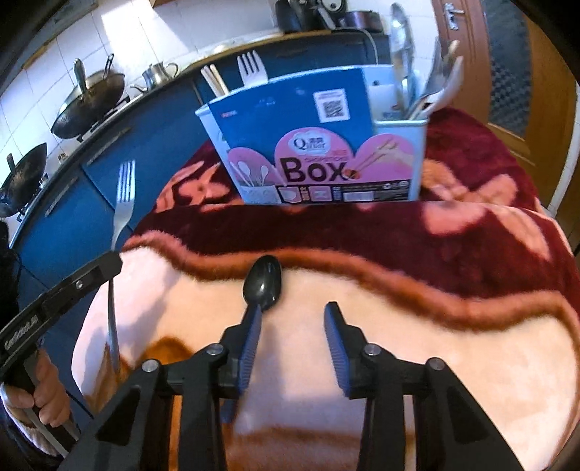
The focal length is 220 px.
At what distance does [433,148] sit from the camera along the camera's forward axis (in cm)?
21.6

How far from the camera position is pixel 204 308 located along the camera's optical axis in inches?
6.51

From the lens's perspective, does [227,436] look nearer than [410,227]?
Yes

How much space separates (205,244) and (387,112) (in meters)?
0.22

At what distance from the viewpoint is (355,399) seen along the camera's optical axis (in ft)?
0.33

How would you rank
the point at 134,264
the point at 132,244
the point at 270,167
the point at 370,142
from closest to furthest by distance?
1. the point at 370,142
2. the point at 270,167
3. the point at 134,264
4. the point at 132,244

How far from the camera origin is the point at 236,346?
8.3cm

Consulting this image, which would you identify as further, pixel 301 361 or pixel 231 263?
pixel 231 263

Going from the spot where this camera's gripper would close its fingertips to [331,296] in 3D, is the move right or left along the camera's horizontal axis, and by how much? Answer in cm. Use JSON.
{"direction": "right", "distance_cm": 2.6}

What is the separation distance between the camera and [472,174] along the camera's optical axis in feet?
0.59

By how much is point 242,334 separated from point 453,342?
0.12 metres

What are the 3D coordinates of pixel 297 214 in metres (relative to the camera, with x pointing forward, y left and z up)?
(0.201, -0.006, 0.034)

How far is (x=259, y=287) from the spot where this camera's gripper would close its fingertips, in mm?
32

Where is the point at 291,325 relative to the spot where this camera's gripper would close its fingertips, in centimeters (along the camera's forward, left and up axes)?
(0.9, 0.0, -1.1)

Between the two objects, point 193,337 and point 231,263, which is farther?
point 231,263

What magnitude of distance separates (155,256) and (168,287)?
6.0cm

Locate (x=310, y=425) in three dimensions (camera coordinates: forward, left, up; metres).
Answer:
(0.095, -0.011, -0.097)

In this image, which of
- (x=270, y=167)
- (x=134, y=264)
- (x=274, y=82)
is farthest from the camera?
(x=134, y=264)

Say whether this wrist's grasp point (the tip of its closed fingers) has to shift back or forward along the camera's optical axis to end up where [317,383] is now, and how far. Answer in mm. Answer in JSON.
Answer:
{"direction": "back", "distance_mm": 18}

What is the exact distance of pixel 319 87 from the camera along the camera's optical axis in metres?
0.12

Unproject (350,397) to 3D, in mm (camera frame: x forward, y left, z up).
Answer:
(66, -22, -53)

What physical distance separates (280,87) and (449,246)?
16.9 centimetres

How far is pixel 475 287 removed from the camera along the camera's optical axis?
112 mm

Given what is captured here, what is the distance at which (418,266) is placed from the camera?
0.448 feet

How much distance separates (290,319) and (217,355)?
72 mm

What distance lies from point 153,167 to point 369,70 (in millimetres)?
584

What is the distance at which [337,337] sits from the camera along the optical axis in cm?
8.9
